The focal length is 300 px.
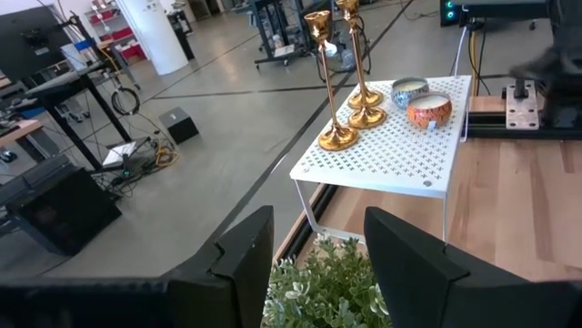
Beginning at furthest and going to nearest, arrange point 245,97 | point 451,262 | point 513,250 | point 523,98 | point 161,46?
point 161,46
point 245,97
point 523,98
point 513,250
point 451,262

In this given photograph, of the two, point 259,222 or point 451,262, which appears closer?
point 451,262

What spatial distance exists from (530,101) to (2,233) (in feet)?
10.888

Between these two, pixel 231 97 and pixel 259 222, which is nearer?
pixel 259 222

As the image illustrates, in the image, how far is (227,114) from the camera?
12.209 ft

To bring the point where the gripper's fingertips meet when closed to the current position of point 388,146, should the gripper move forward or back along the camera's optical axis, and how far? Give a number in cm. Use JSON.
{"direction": "forward", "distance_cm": 34.0}

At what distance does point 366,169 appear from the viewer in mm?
420

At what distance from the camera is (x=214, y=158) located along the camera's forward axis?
3.020 meters

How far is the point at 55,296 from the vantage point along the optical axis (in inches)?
1.39

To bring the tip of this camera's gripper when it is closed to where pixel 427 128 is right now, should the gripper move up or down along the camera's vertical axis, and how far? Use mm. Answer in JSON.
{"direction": "up", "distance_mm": 78}

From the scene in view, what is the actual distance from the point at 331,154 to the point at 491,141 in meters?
0.345

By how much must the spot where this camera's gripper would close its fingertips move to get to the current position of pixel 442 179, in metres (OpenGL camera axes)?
(0.175, 0.004, -0.255)

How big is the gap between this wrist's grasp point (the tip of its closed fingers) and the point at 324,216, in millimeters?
450

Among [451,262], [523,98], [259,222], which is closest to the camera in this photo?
[451,262]

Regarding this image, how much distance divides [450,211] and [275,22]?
4.441 m

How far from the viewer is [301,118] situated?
307.1cm

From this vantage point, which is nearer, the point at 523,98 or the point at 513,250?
the point at 513,250

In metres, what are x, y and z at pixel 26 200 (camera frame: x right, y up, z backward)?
(-1.995, -0.256, -2.176)

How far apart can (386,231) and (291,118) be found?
3092 mm

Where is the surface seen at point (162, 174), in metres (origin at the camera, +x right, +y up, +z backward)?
(-1.376, -0.082, -3.076)

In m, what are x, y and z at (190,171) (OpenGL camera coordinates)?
(-1.034, -0.051, -2.952)

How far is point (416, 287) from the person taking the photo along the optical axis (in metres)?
0.071

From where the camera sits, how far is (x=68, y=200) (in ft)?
7.797

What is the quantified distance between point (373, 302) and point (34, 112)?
4.116 m

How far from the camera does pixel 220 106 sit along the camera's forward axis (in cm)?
399.1

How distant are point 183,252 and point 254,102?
2206mm

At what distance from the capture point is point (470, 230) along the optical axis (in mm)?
448
